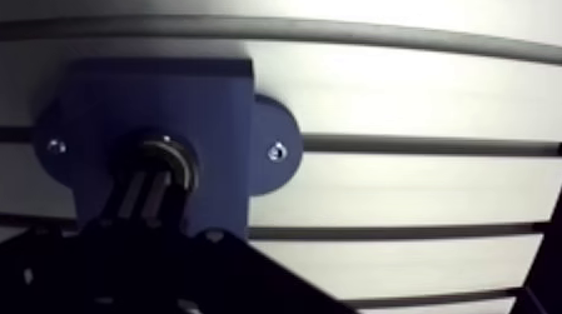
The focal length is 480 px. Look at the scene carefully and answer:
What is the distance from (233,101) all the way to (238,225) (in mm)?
54

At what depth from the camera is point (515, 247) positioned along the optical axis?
25.3 cm

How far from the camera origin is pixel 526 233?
252 millimetres

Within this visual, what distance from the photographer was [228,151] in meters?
0.183

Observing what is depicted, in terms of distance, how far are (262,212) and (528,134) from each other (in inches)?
5.49

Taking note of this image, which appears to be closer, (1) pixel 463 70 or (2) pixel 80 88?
(2) pixel 80 88

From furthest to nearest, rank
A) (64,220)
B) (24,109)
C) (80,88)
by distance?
(64,220), (24,109), (80,88)

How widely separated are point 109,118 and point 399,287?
7.06 inches

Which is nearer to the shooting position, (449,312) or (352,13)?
(352,13)

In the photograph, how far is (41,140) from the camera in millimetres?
191

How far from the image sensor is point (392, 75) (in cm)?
20.1

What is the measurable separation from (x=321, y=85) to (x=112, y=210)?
0.331 feet

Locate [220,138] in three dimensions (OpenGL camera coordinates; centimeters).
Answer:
(-2.3, 0.7, -18.0)

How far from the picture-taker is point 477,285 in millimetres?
264

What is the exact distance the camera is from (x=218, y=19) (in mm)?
189

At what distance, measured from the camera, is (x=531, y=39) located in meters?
0.196

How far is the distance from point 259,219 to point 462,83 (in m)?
0.114

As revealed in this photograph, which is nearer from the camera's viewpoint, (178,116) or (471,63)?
(178,116)

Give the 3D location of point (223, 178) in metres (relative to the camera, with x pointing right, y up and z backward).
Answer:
(-0.022, -0.008, -0.187)

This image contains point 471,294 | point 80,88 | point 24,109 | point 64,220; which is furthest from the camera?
point 471,294

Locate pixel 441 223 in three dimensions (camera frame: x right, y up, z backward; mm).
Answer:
(84, -35, -239)

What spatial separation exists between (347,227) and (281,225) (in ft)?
0.119

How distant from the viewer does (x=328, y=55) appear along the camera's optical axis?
0.639 ft
